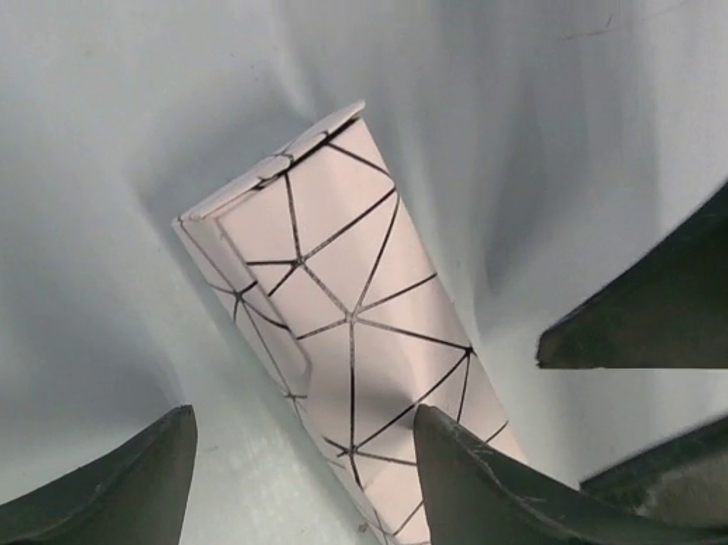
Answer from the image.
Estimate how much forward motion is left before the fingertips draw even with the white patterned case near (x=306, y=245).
0.8 inches
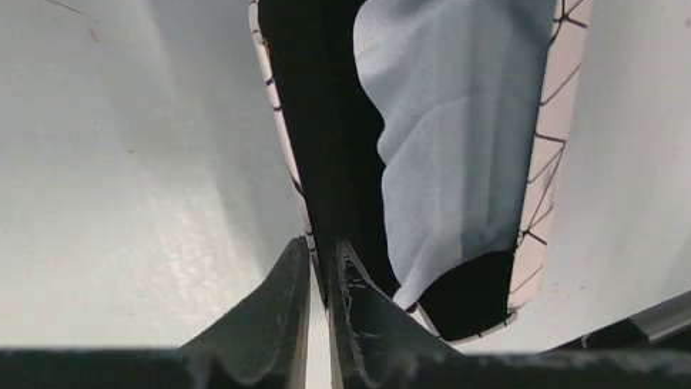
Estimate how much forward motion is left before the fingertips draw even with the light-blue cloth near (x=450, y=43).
1.9 inches
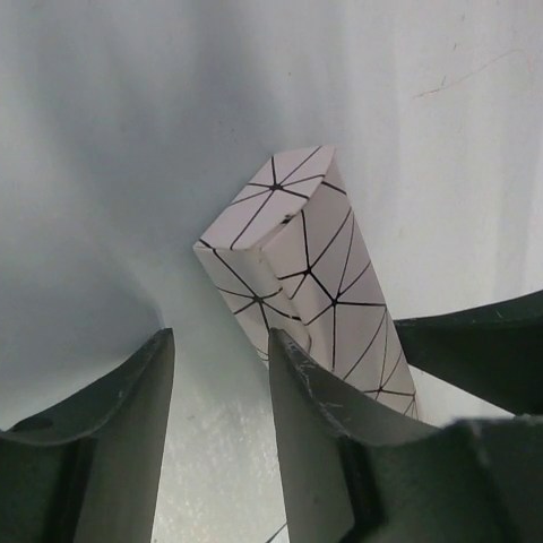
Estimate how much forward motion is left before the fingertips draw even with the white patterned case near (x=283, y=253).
0.4 inches
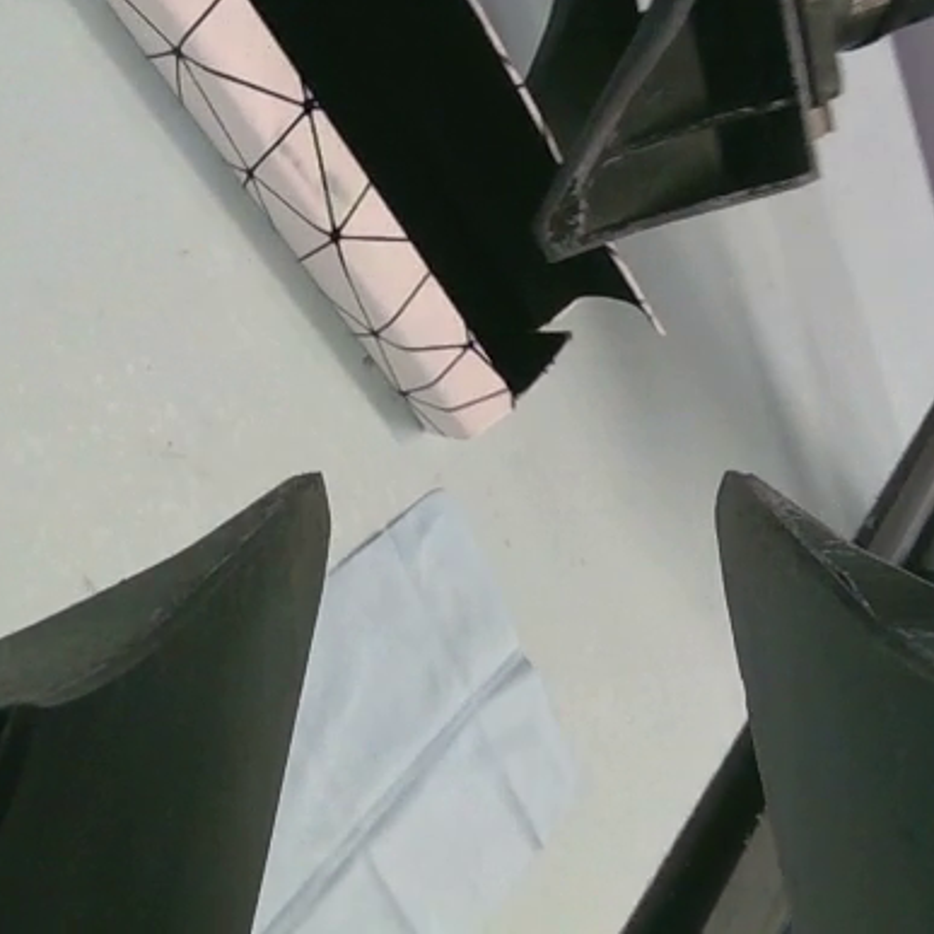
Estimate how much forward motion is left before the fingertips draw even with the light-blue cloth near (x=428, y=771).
0.4 inches
